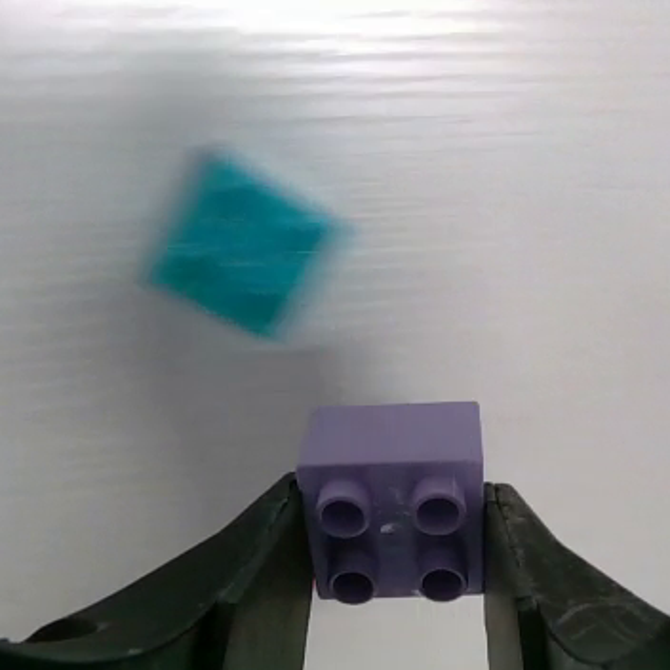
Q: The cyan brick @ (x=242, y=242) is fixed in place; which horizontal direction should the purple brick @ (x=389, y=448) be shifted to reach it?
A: left
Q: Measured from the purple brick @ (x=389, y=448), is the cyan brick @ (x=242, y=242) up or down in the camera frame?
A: up
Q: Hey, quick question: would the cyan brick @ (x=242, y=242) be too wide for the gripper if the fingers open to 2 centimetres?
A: yes
